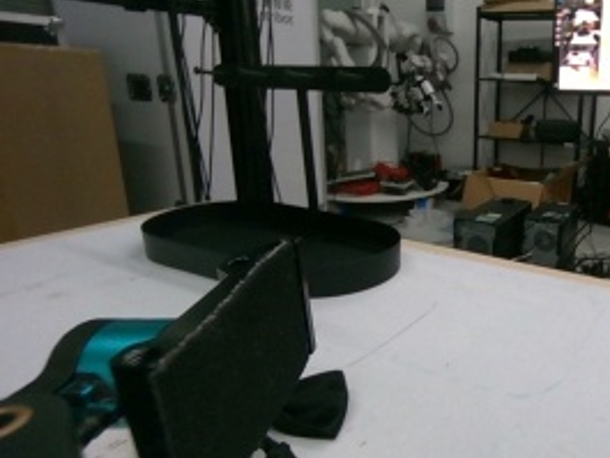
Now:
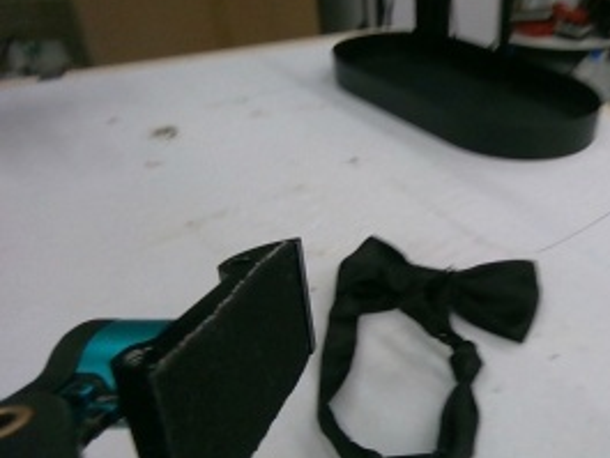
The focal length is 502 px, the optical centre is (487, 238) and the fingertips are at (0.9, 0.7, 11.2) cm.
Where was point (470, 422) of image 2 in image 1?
out of view
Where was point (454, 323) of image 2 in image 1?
[271, 436]
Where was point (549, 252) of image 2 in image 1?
[359, 363]
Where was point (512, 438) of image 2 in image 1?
out of view
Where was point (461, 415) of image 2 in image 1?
out of view
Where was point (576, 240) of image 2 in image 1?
[383, 350]
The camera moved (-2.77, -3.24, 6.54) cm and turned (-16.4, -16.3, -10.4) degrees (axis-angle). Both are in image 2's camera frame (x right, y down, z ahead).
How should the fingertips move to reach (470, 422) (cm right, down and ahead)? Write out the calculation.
Same point in image 1: out of view, so can't triangulate
Depth ~ 19.3 cm
Right of the camera = (x - centre x) * depth / focal length = (470 - 487) * 19.3 / 502 = -0.7 cm
Down from the camera = (y - centre y) * depth / focal length = (422 - 238) * 19.3 / 502 = 7.1 cm
Offset = (right, down, depth) - fingertips = (-0.7, 7.1, 19.3) - (0.9, 0.7, 11.2) = (-1.6, 6.4, 8.1) cm
If I closed now, would that point be between the fingertips? no
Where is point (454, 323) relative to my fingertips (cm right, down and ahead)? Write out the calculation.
Same point in image 1: (271, 436)
Lens distortion: small
Without the rotation = (271, 436) rotated by (16.4, 16.3, 10.4) degrees = (417, 250)
Shift in y = 250 - 323 = -73 px
Pixels from centre = 250 - 238 = 12 px
Depth = (focal length * move down - pixels from centre * move ahead) / shift = (502 * (-3.24) - 12 * 6.54) / (-73) = (-1626.48 - 78.48) / (-73) = -1704.96 / (-73) = 23.4 cm
Right of the camera = (x - centre x) * depth / focal length = (454 - 487) * 23.4 / 502 = -1.5 cm
Down from the camera = (y - centre y) * depth / focal length = (323 - 238) * 23.4 / 502 = 4.0 cm
Offset = (right, down, depth) - fingertips = (-1.5, 4.0, 23.4) - (0.9, 0.7, 11.2) = (-2.4, 3.3, 12.2) cm
If I closed now, would that point be between the fingertips? no
